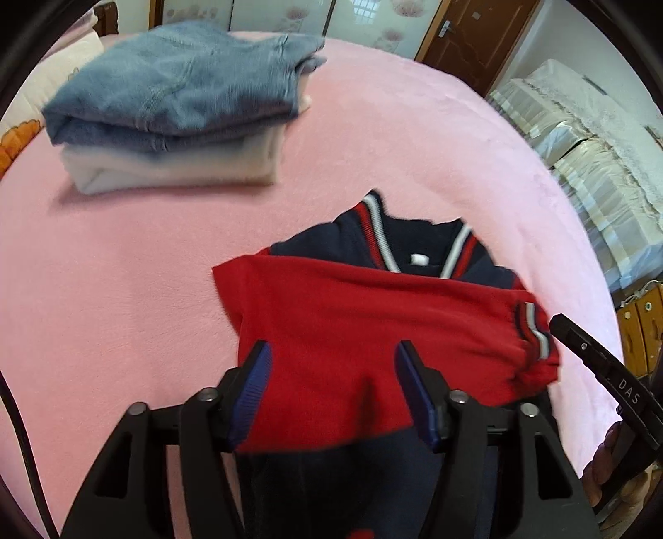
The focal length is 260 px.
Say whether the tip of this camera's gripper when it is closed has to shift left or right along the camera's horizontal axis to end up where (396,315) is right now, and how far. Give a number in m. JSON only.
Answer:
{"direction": "right", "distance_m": 0.044}

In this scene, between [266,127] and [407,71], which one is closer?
[266,127]

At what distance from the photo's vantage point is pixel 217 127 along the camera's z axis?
157 millimetres

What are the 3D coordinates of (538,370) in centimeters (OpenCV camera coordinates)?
(20.0, 8.6, 17.5)

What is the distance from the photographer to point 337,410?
0.438ft

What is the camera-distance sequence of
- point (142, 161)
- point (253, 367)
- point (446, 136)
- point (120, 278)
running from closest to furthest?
point (253, 367) < point (120, 278) < point (142, 161) < point (446, 136)

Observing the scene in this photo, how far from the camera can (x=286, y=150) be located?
0.253 m

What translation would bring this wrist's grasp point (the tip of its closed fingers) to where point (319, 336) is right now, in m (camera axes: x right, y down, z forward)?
(-0.006, -0.002, 0.020)

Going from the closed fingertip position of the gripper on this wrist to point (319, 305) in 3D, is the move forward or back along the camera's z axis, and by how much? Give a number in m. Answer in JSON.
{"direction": "forward", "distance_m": 0.026}

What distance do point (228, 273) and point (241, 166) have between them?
0.317 ft

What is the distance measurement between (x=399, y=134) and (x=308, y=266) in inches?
11.47

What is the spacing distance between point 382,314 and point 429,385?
8.4cm

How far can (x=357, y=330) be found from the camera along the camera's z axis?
0.156 metres

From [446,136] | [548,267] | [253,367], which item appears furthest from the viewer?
[446,136]

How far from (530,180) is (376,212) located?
51.8 cm

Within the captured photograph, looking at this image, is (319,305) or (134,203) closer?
(319,305)

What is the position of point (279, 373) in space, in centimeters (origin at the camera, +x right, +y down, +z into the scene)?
(-2.9, 5.2, 13.7)

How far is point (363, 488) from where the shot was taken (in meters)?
0.112

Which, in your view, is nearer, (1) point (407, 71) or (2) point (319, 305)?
(2) point (319, 305)

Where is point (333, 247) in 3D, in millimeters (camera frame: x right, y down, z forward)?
(2, -23, 170)

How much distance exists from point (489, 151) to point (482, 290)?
0.415 meters

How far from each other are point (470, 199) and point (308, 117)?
244mm

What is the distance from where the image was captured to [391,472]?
0.121 m

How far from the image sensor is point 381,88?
0.440 meters

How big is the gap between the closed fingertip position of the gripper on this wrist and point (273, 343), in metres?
0.036

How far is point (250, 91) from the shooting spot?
0.136 meters

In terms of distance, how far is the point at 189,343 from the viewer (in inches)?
5.48
